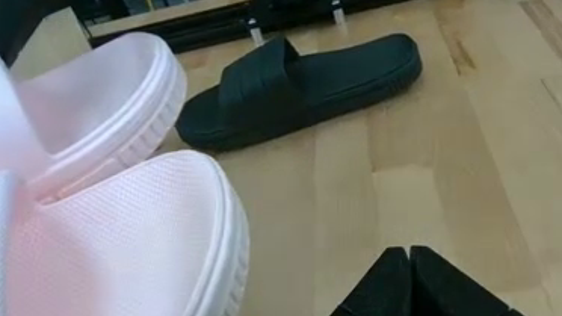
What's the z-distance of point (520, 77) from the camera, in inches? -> 16.6 inches.
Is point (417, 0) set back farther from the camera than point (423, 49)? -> Yes.
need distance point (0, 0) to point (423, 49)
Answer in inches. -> 15.8 inches.
